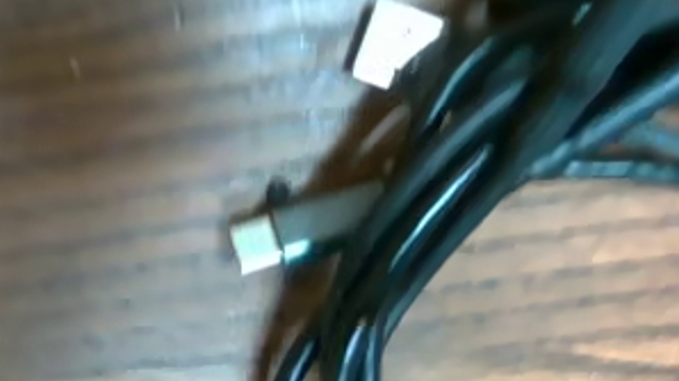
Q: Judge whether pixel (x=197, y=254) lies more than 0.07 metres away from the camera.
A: yes
